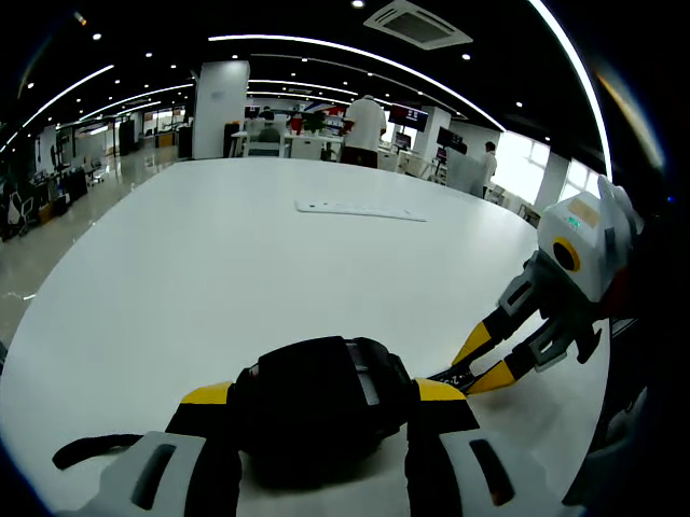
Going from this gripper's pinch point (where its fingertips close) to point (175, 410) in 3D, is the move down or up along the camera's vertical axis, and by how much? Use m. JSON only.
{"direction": "down", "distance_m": 0.034}

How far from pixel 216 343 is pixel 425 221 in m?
0.48

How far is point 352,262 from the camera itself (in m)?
0.29

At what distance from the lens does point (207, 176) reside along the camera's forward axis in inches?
20.27

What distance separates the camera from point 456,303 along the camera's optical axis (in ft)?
0.84

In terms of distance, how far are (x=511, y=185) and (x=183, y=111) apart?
8.21 meters

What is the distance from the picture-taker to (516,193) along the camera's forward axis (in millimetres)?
4004

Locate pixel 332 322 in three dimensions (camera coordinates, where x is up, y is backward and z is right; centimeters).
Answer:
(-4.4, -20.2, -0.1)

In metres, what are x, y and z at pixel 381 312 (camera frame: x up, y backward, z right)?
(-0.040, -0.223, 0.047)

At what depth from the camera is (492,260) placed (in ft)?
1.31

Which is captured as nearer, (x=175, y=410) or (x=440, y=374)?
(x=175, y=410)

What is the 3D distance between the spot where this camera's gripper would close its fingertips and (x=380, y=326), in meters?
0.10

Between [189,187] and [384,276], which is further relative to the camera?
[189,187]

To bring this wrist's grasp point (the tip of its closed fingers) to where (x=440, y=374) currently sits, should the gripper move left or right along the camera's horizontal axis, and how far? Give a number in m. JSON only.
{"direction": "right", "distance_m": 0.088}

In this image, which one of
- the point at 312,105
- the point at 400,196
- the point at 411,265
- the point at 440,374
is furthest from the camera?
the point at 312,105

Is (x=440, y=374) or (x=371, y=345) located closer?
(x=371, y=345)

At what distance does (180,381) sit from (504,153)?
270.35 inches

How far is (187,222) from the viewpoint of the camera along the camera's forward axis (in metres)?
0.30

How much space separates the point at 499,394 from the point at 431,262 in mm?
220

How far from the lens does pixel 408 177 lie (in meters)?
0.98

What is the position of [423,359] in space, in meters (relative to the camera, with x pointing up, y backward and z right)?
(-0.077, -0.182, 0.080)

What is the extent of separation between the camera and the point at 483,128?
4443 mm

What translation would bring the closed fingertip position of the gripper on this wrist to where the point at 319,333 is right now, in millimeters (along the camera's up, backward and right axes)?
(7, -74, -15)

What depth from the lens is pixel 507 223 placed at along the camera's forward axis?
0.80 meters

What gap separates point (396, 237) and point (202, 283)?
0.30 meters

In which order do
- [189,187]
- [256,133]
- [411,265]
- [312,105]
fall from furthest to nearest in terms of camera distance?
[312,105] > [256,133] > [189,187] > [411,265]

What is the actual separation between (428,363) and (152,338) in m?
0.24
